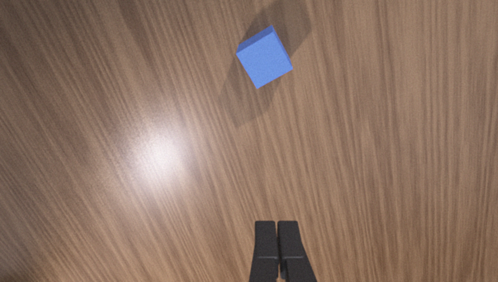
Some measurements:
Please find the distance between the block at column 263, row 57 and the gripper's fingertips.
Answer: about 12.4 centimeters
What horizontal-and-vertical displacement aligns the gripper with point column 296, row 99?
Answer: right by 2.5 centimeters and up by 1.3 centimeters
Is the separation between point column 66, row 244 and the tool tip below 20 centimeters?
Answer: no
In the direction the gripper is pointing, how far off is point column 141, row 49?
Answer: about 14.4 centimeters
Am I to the right of point column 141, row 49, meaning I should slide left?
Answer: yes
Would the gripper still be short of point column 296, row 99 after advancing 33 centimeters in the direction it points?
Answer: no
